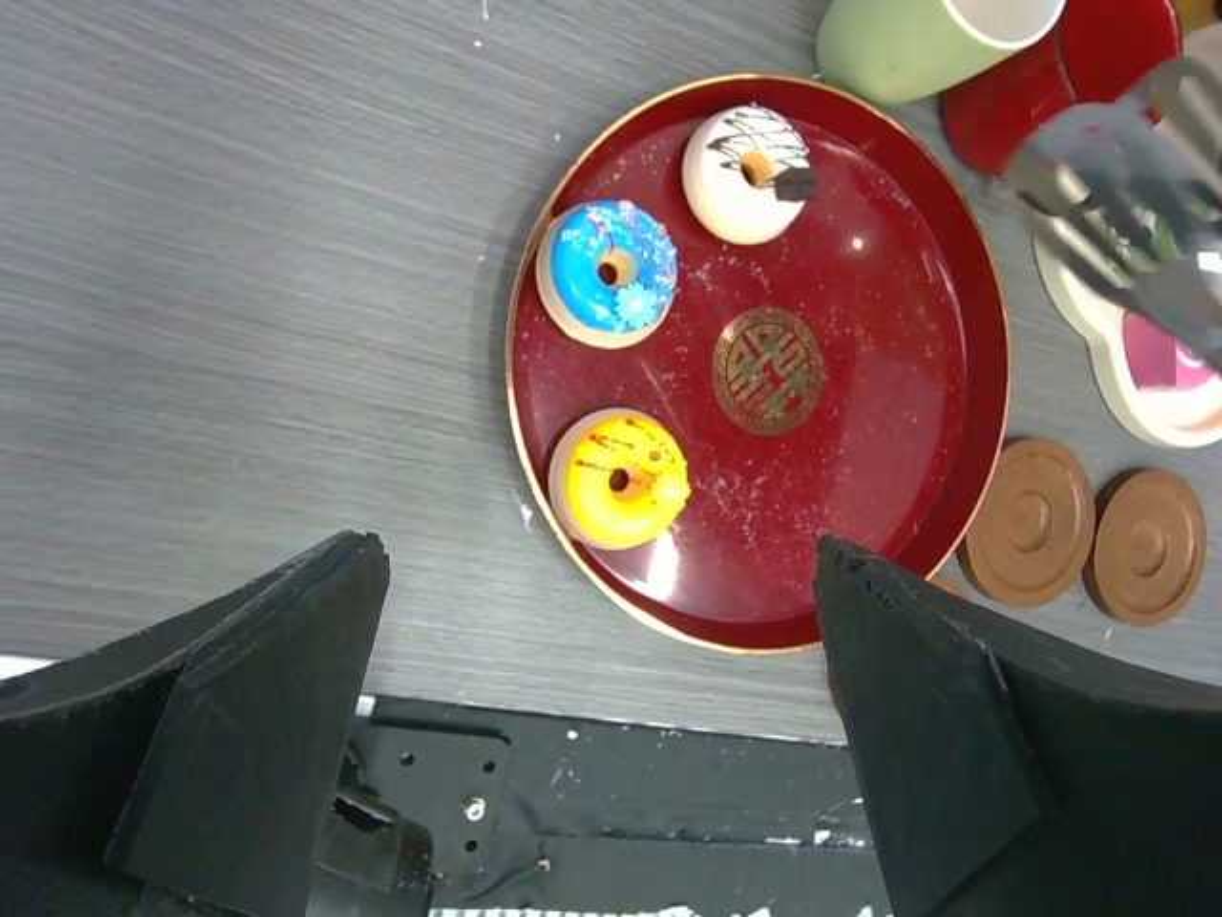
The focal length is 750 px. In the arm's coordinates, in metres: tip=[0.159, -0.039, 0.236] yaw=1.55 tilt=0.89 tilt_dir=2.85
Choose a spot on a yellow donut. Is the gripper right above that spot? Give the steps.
Yellow donut: pixel (617, 476)
Going straight down, the gripper lands at: (452, 484)
Gap right in the image ≈ 0.082 m
Gap up in the image ≈ 0.003 m
Image right, in the arm's axes = (cos(yaw), sin(yaw)) = (cos(1.55), sin(1.55)) = (0.021, 1.000)
Image up, in the arm's axes = (-sin(yaw), cos(yaw)) = (-1.000, 0.021)
Move = gap right × image right + gap up × image up = 0.082 × (0.021, 1.000) + 0.003 × (-1.000, 0.021) = (-0.001, 0.082) m
Goal = tip + move = (0.159, -0.039) + (-0.001, 0.082) = (0.158, 0.043) m
Length of the move = √((-0.001)² + 0.082²) = 0.082 m
Lined up (within 0.02 m)? 0.082 ≥ 0.02, so no
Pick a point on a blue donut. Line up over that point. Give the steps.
Blue donut: pixel (600, 228)
Going straight down, the gripper lands at: (452, 484)
Gap right in the image ≈ 0.063 m
Gap up in the image ≈ 0.118 m
Image right, in the arm's axes = (cos(yaw), sin(yaw)) = (cos(1.55), sin(1.55)) = (0.021, 1.000)
Image up, in the arm's axes = (-sin(yaw), cos(yaw)) = (-1.000, 0.021)
Move = gap right × image right + gap up × image up = 0.063 × (0.021, 1.000) + 0.118 × (-1.000, 0.021) = (-0.117, 0.065) m
Goal = tip + move = (0.159, -0.039) + (-0.117, 0.065) = (0.042, 0.026) m
Length of the move = √((-0.117)² + 0.065²) = 0.134 m
Lined up to begin with (within 0.02 m)? 0.134 ≥ 0.02, so no
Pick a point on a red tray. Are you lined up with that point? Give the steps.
Red tray: pixel (875, 297)
Going straight down, the gripper lands at: (452, 484)
Gap right in the image ≈ 0.241 m
Gap up in the image ≈ 0.104 m
Image right, in the arm's axes = (cos(yaw), sin(yaw)) = (cos(1.55), sin(1.55)) = (0.021, 1.000)
Image up, in the arm's axes = (-sin(yaw), cos(yaw)) = (-1.000, 0.021)
Move = gap right × image right + gap up × image up = 0.241 × (0.021, 1.000) + 0.104 × (-1.000, 0.021) = (-0.099, 0.243) m
Goal = tip + move = (0.159, -0.039) + (-0.099, 0.243) = (0.060, 0.204) m
Length of the move = √((-0.099)² + 0.243²) = 0.262 m
Lined up (within 0.02 m)? 0.262 ≥ 0.02, so no
